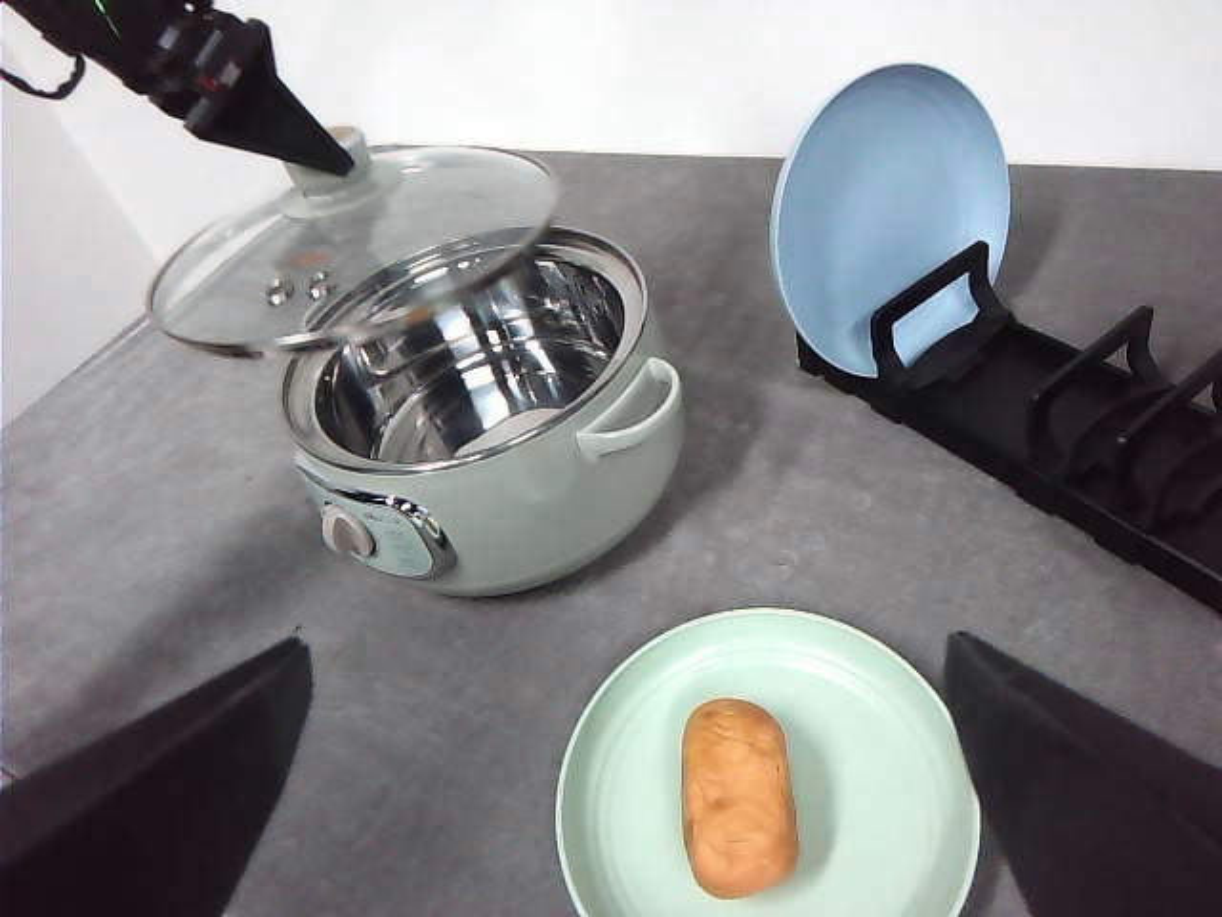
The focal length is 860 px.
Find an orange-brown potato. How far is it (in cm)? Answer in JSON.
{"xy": [739, 797], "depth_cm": 38.5}
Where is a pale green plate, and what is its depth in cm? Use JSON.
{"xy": [631, 763], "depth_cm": 45.5}
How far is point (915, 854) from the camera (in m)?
0.397
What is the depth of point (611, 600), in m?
0.541
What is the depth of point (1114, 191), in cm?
71.2
